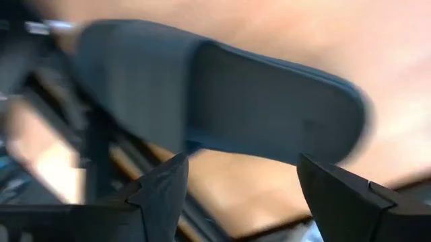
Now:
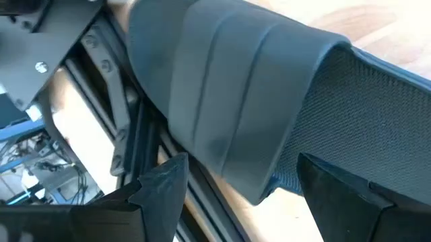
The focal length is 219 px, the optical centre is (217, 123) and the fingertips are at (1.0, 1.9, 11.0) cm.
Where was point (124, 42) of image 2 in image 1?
[72, 62]
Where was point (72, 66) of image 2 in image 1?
[29, 91]
